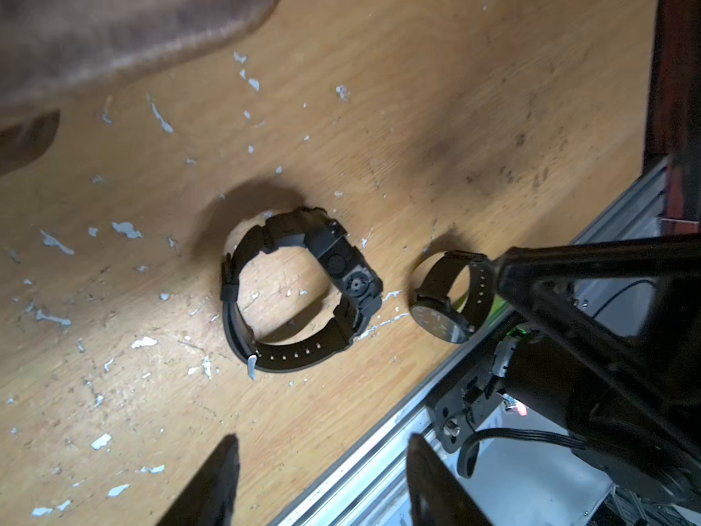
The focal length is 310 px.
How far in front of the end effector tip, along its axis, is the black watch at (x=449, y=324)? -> 10.0 cm in the pointing direction.
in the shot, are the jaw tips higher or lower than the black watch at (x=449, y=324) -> In the shot, the jaw tips appear lower than the black watch at (x=449, y=324).
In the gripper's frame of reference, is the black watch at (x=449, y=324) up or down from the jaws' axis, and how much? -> Shift 2.6 cm down.
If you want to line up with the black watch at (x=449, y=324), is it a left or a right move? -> Hmm, right.
